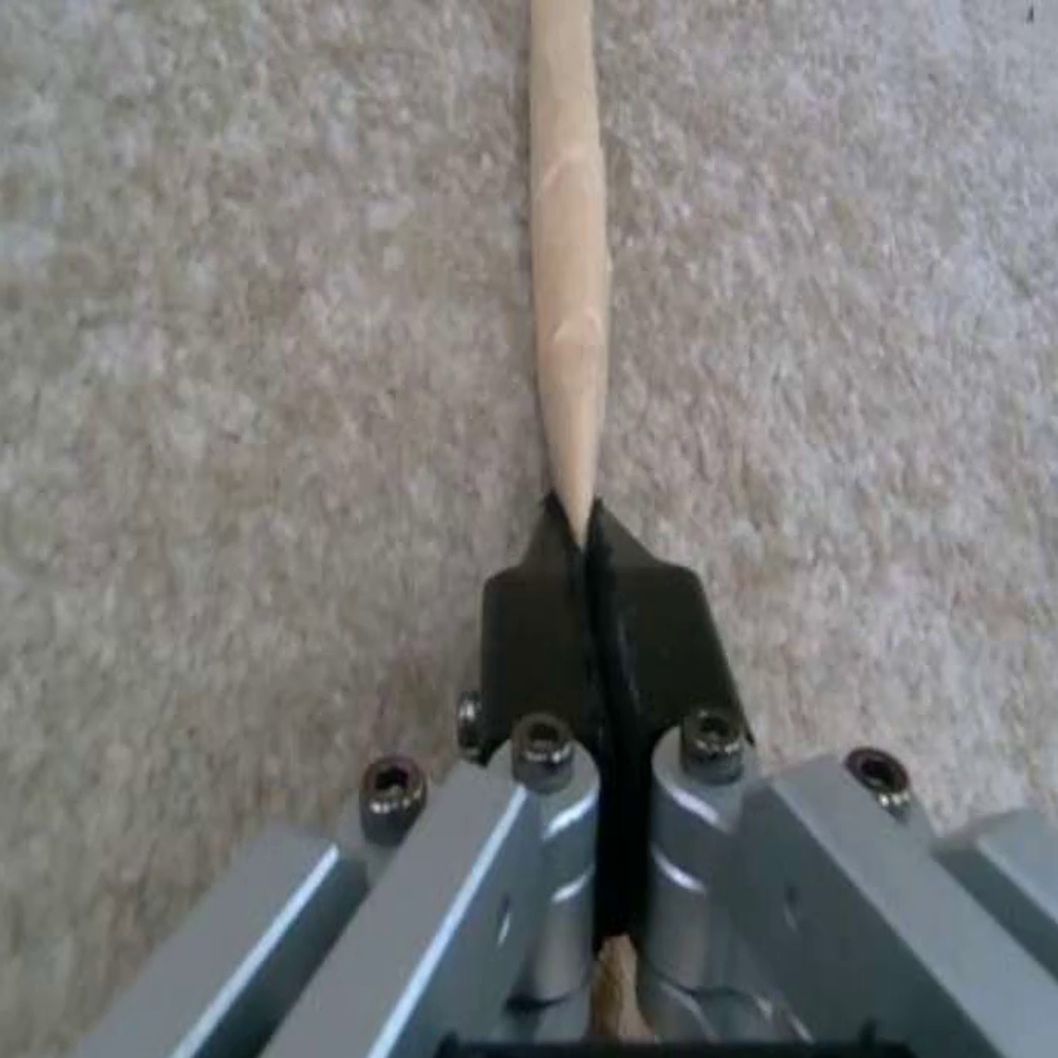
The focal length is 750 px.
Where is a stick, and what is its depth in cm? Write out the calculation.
Location: (570, 256)
Edges: (533, 273), (606, 271)
Size in the image = √((606 − 533)² + (273 − 271)²) = 73 px
True size ≈ 1.5 cm
Distance = focal length × true size ÷ size in the image = 750 × 1.5 ÷ 73 = 15.4 cm
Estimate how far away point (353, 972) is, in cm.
6.2
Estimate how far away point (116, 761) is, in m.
0.089
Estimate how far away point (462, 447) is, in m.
0.125
